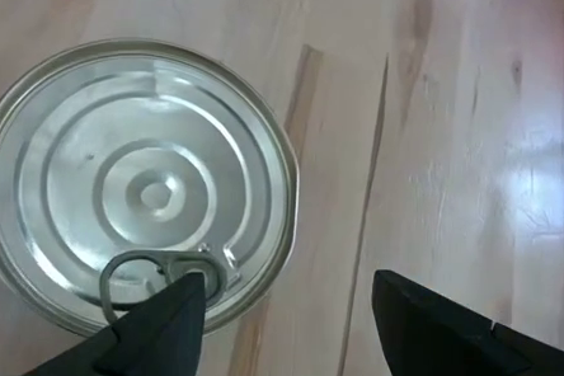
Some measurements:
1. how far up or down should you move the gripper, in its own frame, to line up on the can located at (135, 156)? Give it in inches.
1.2 inches up
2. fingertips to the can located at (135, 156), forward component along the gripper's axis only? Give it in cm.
approx. 3.2 centimeters
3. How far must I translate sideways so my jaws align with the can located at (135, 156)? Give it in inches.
1.9 inches to the left
